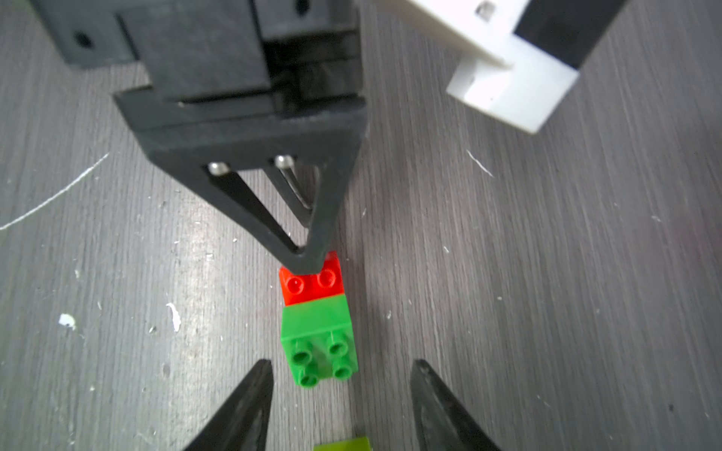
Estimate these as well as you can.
point-to-point distance the spot at pixel (612, 268)–the green brick seen at (317, 336) (cm): 19
the spot at pixel (563, 245) or the spot at pixel (313, 349) farther away: spot at pixel (563, 245)
depth reading for the red brick seen at (311, 289) (cm): 13
farthest of the spot at pixel (209, 429) and the green brick seen at (317, 336): green brick seen at (317, 336)
the spot at pixel (488, 93) distance from viewpoint (cm): 8
true distance the spot at pixel (563, 245) to the red brick seen at (311, 289) (cm): 17
the spot at pixel (77, 317) camera range (cm): 15
Distance (the spot at pixel (422, 262), the spot at pixel (209, 429)) (cm): 13
